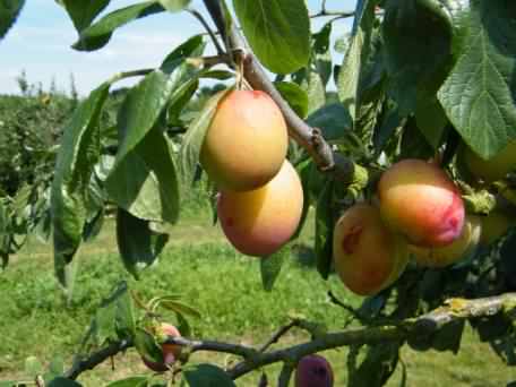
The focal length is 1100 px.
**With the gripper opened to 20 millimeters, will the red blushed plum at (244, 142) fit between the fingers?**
No

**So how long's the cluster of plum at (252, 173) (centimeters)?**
8.0 centimeters

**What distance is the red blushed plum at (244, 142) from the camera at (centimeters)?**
52.5 centimeters

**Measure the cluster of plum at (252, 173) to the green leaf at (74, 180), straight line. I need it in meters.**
0.085 meters

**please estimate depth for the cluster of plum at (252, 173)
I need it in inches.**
20.7 inches

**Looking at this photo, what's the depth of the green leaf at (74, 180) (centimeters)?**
50.7 centimeters

